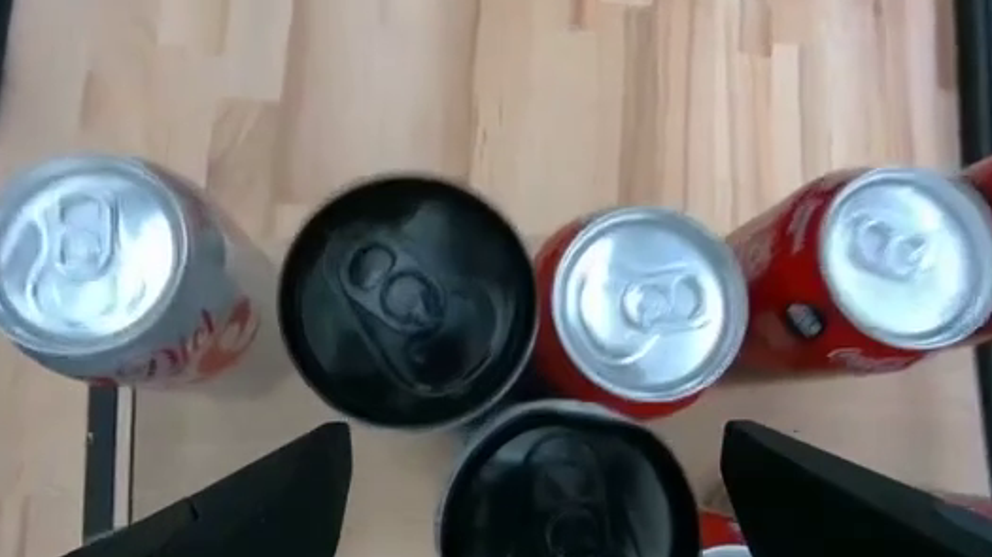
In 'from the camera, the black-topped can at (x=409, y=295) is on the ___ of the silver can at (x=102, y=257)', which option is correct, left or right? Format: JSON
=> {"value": "right"}
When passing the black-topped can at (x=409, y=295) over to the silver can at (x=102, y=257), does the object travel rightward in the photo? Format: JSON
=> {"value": "no"}
